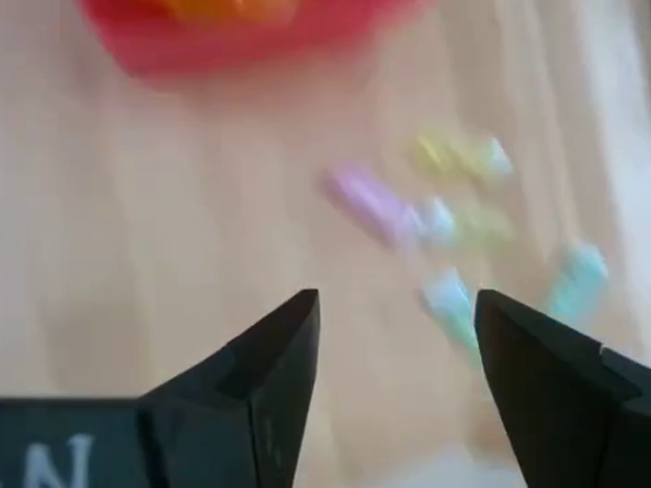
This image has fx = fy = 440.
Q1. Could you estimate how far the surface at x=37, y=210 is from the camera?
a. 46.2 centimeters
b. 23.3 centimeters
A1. b

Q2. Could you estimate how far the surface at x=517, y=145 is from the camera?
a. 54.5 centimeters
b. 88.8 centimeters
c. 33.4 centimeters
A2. c

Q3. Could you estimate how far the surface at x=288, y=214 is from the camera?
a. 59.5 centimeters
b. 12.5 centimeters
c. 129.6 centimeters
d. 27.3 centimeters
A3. d

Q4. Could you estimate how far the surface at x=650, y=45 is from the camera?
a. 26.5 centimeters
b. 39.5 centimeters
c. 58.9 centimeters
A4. b

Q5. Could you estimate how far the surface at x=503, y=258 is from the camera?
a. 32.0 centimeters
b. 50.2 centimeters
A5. a

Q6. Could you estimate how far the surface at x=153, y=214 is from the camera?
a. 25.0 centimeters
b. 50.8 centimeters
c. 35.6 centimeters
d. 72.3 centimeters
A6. a

